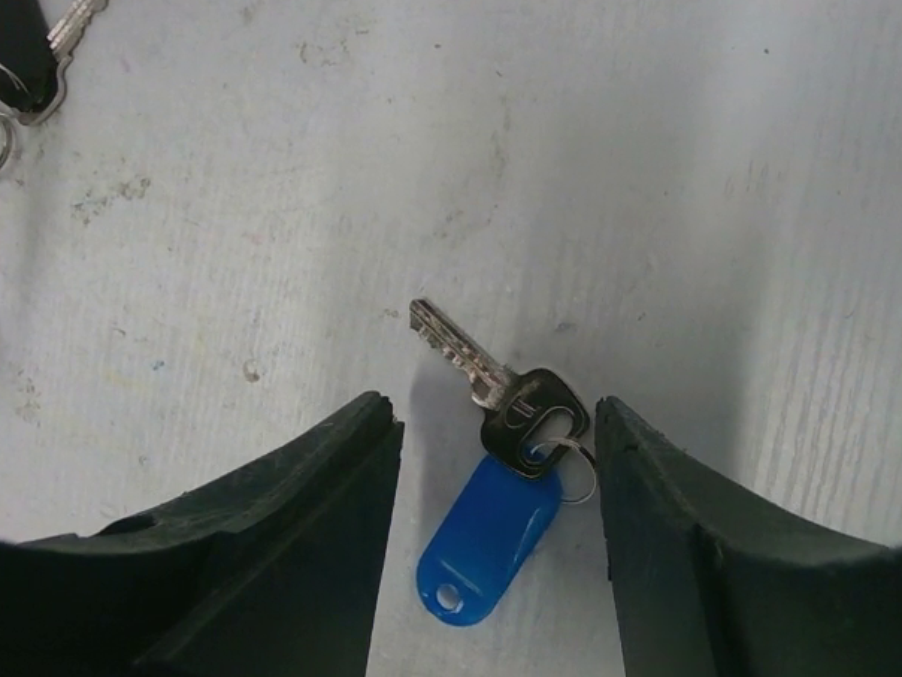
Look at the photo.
Question: After rotating the image 180 degrees, does the blue tag at pixel (502, 513) appear to the left of the silver key at pixel (88, 5)?
Answer: yes

Question: In a Cartesian frame with y pointing up over the image, would subtracting the y of the silver key at pixel (88, 5) from the y of the blue tag at pixel (502, 513) give a positive or negative number?
Answer: negative

Question: From the point of view of a person staring straight into this camera, is the silver key at pixel (88, 5) toward their right or left?
Answer: right

